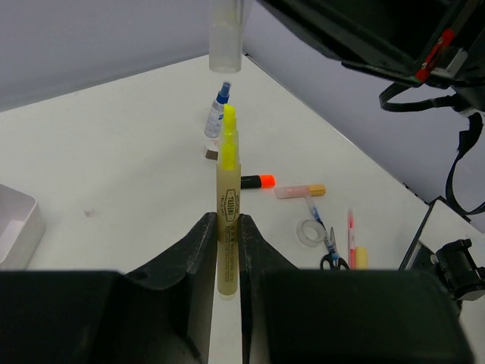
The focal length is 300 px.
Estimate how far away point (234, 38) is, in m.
0.100
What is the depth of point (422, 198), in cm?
79.2
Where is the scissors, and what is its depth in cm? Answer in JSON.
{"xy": [332, 258], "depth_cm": 54.6}
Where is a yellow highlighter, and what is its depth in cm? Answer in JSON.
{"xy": [228, 159], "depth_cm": 12.4}
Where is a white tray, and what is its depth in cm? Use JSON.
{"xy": [23, 227], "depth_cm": 35.1}
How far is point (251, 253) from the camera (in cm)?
9.2
